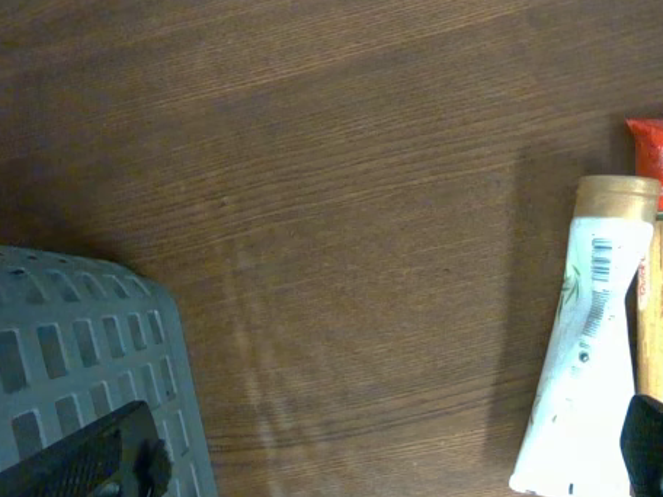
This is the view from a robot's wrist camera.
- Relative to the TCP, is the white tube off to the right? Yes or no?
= yes
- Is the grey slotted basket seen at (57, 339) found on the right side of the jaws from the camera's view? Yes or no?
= no
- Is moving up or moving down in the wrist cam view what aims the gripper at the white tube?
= down
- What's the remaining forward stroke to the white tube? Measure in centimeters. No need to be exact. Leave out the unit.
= 15
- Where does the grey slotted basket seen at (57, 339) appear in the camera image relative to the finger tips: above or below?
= above
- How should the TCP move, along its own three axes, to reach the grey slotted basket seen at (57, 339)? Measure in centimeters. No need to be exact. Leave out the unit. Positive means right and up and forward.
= -16, -6, 11
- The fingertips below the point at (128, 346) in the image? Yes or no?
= yes
